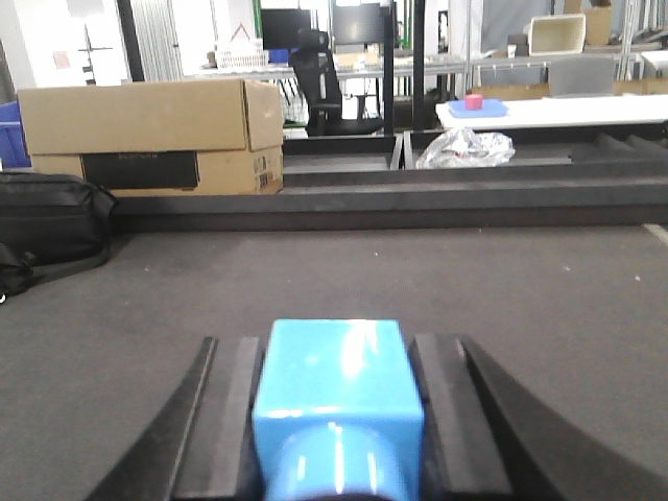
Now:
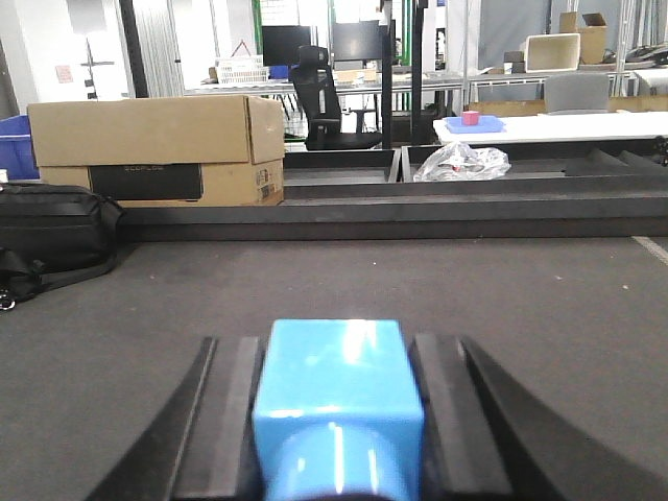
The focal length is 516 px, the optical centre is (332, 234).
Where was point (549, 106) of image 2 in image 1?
[553, 90]
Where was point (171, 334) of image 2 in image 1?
[166, 329]
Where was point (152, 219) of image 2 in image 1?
[147, 209]
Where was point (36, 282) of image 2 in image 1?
[27, 275]
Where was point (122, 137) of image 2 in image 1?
[115, 124]
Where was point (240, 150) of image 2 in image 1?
[237, 137]
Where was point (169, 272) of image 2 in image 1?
[165, 264]
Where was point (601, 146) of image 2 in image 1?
[608, 131]
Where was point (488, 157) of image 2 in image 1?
[493, 142]
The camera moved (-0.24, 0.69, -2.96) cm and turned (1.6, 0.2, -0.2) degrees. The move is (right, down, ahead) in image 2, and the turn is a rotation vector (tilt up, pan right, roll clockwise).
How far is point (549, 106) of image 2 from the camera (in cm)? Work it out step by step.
Same point in image 1: (553, 90)
Lens distortion: small
Corrected for the turn = (553, 90) rotated by (-1.6, -0.2, 0.2) degrees = (550, 106)
Shift in x = 550 − 549 = 1 px, too small to triangulate
Estimated depth ≈ 303.3 cm
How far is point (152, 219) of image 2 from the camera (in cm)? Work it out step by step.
Same point in image 1: (147, 209)
Lens distortion: small
Corrected for the turn = (147, 209) rotated by (-1.6, -0.2, 0.2) degrees = (145, 223)
Shift in x = 145 − 152 = -7 px, too small to triangulate
Estimated depth ≈ 105.8 cm
